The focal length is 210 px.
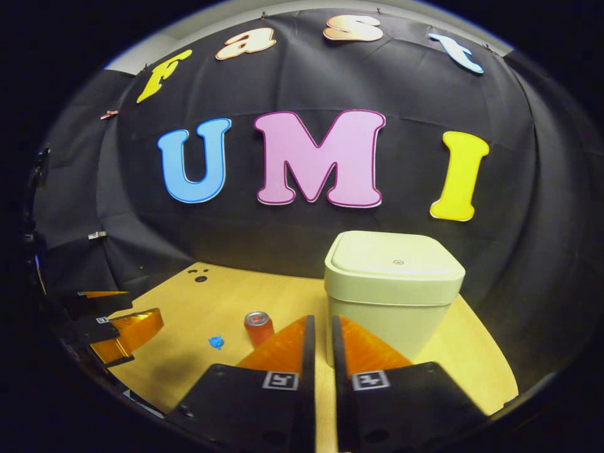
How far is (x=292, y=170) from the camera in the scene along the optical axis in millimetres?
527

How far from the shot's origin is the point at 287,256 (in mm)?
683

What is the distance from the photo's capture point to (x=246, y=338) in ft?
1.37

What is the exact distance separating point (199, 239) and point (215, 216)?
0.17 metres

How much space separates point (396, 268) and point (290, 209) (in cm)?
40.7

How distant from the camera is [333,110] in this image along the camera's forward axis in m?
0.44

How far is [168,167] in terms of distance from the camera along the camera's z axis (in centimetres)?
54.6

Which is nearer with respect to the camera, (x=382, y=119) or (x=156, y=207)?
(x=382, y=119)

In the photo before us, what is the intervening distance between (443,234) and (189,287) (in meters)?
0.91

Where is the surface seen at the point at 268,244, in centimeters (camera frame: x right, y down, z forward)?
(-11.3, 6.7, 67.1)

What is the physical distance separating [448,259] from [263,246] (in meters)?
0.56

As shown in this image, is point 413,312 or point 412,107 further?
point 412,107

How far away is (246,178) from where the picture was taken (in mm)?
563

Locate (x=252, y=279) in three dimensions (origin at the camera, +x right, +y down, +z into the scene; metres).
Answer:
(-0.190, 0.223, 0.732)

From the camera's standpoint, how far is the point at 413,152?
438mm

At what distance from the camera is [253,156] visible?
20.84 inches

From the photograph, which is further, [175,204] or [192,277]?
[192,277]
